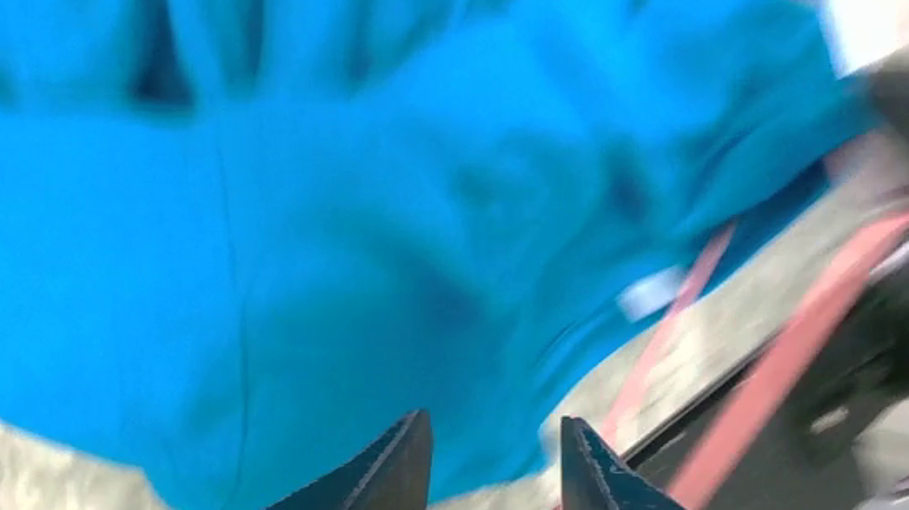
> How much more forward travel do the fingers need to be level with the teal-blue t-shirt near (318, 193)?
around 2.7 in
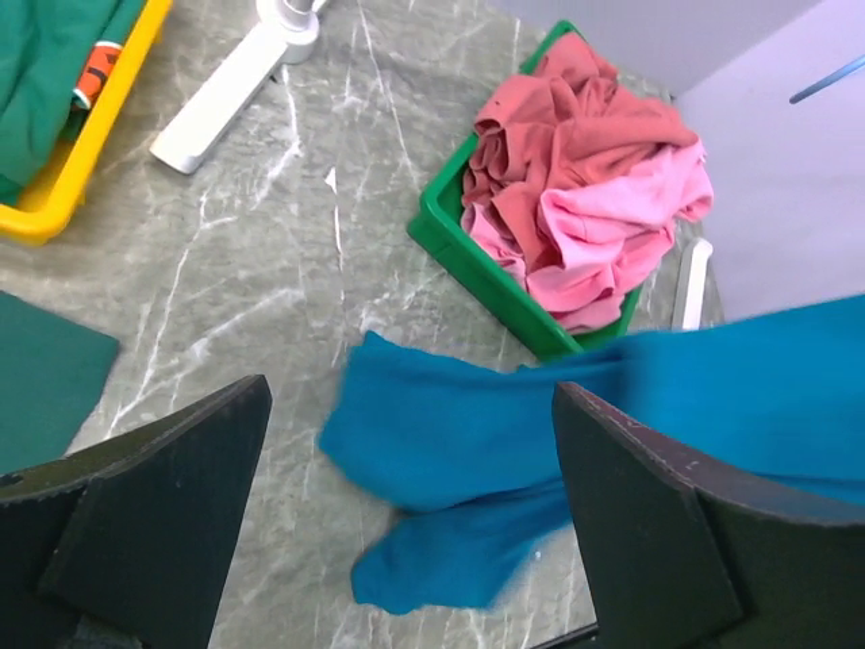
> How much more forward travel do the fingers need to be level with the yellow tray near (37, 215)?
around 5.7 in
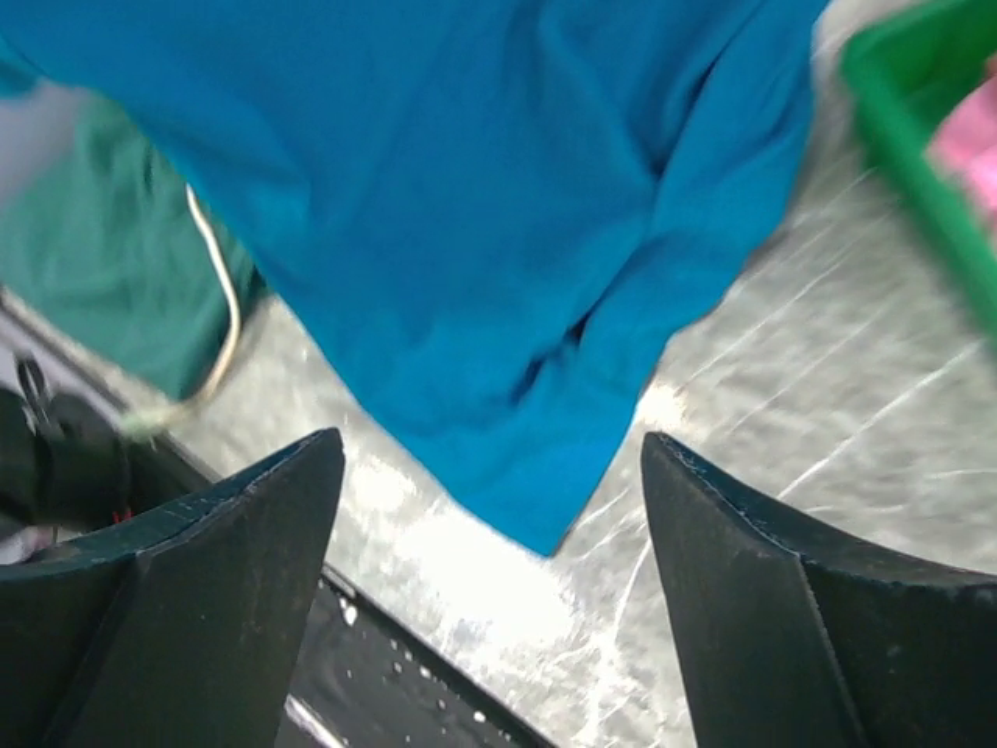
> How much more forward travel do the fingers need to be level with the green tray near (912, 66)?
around 9.6 in
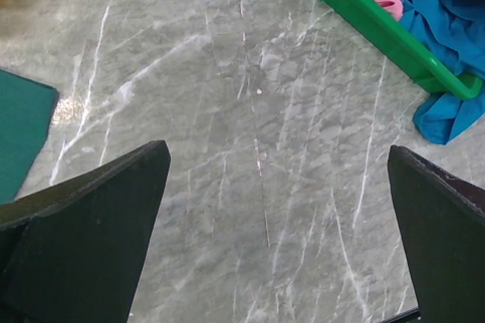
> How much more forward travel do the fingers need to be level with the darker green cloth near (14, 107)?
around 3.8 in
